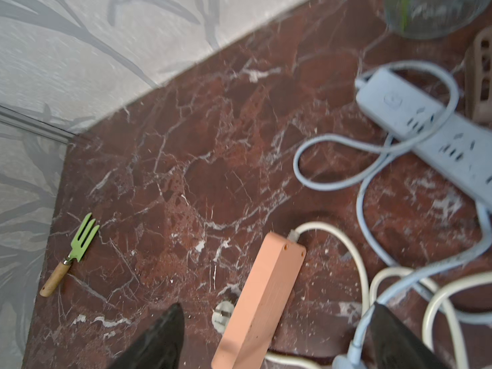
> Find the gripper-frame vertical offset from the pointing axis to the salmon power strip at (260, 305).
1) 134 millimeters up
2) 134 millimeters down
2)
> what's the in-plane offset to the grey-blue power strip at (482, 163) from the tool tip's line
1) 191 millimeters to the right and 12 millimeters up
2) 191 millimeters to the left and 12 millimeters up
1)
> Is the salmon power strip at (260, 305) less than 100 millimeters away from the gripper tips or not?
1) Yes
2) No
2)
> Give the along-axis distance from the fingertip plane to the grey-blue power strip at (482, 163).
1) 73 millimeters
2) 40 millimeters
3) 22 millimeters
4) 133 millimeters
4)
